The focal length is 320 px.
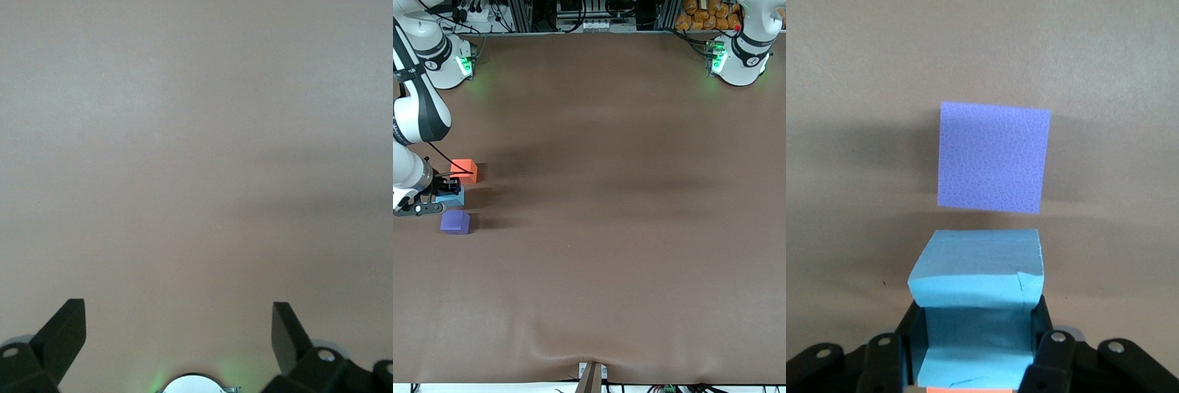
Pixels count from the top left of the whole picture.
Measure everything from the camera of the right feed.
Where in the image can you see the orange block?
(970, 392)

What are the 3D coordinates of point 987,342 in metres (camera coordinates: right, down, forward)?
(0.002, 0.065, 0.139)

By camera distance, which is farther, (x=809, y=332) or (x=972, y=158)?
(x=809, y=332)

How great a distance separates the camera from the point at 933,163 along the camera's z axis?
0.784 feet

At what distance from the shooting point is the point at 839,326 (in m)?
0.285

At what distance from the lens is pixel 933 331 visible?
0.465ft

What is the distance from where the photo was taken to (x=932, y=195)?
0.806ft

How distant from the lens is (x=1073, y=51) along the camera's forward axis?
21.2 centimetres

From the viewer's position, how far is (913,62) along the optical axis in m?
0.222

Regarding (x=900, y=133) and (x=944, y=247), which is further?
(x=900, y=133)

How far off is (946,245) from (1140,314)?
0.195 metres

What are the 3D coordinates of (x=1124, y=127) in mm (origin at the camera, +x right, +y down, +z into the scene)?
(102, -50, 222)

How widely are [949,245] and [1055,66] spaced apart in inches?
5.60

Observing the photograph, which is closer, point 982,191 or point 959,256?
point 959,256

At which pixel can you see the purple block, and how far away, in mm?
[993, 156], 172 mm

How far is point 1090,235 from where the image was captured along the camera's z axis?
245 mm

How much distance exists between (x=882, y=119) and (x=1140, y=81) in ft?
0.609

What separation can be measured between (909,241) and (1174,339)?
0.796 feet

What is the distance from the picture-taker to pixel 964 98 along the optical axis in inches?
8.88
